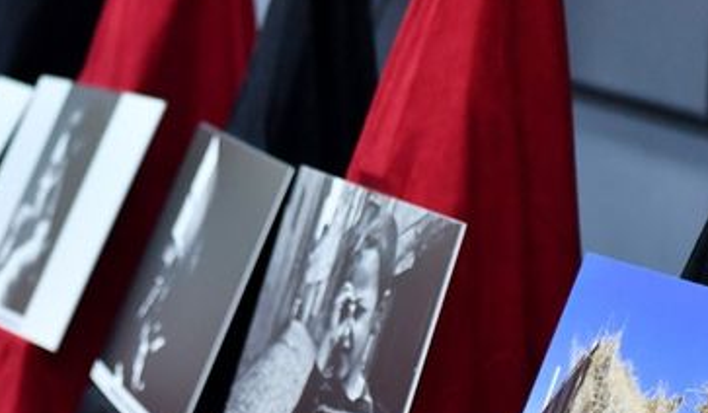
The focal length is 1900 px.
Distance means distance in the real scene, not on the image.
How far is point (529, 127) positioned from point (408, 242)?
239 mm

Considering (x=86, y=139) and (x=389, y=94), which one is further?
(x=86, y=139)

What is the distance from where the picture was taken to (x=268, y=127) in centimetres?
341

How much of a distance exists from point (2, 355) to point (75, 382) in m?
0.18

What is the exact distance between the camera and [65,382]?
396cm

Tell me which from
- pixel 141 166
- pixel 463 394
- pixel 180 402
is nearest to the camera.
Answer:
pixel 463 394

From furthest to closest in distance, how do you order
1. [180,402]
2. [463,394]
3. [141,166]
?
[141,166]
[180,402]
[463,394]

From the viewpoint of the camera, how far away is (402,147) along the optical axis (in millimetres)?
2713

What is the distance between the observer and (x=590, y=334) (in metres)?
2.27

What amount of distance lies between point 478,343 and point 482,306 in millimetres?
52

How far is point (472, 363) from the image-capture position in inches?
103

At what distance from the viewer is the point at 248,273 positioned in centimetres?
311

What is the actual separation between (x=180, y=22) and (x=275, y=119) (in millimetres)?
651

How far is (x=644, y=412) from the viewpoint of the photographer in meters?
2.15

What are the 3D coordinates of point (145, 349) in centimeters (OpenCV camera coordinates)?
(-37, 25, 336)

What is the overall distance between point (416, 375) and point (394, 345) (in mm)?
84

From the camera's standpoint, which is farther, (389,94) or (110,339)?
(110,339)

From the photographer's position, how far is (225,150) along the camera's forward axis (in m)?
3.39

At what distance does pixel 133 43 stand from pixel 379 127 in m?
1.31

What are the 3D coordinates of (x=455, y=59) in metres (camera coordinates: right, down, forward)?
(0.14, -0.20, 2.66)

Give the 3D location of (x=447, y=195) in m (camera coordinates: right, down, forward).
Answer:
(0.13, -0.01, 2.62)

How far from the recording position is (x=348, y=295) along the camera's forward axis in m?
2.74

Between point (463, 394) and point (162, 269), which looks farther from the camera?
point (162, 269)
